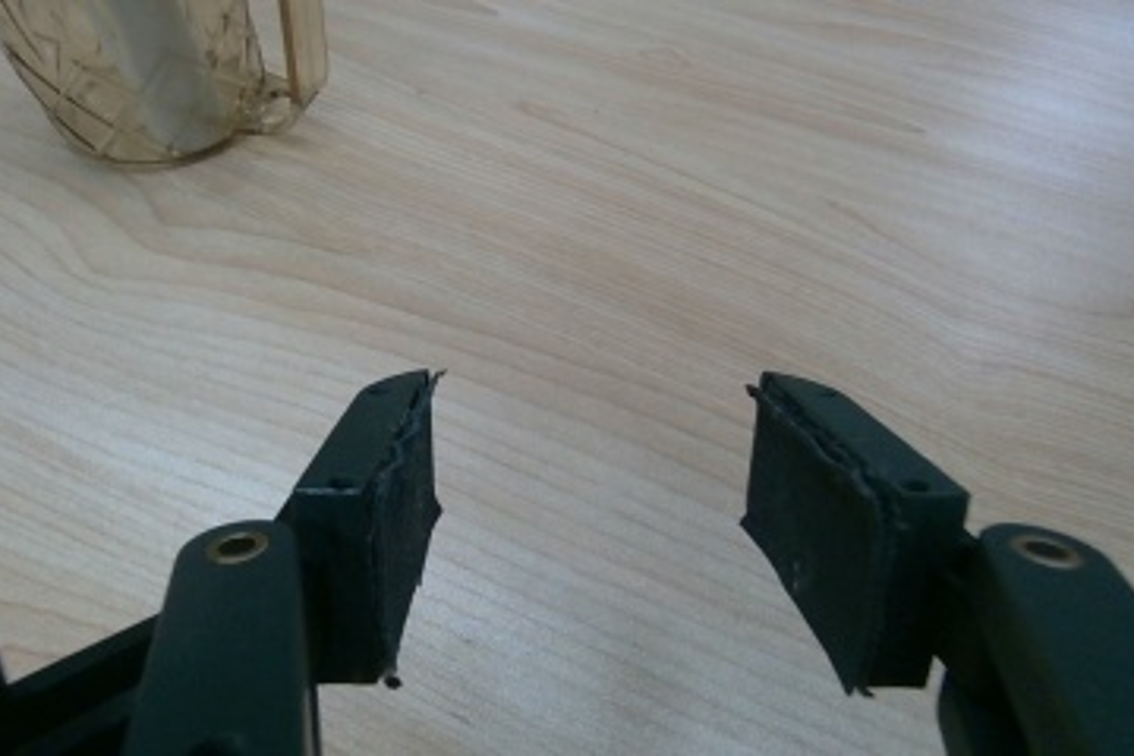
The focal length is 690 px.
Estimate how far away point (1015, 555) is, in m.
0.065
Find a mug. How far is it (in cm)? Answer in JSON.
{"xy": [149, 80], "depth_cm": 20.2}
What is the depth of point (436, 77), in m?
0.260
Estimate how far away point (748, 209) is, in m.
0.226
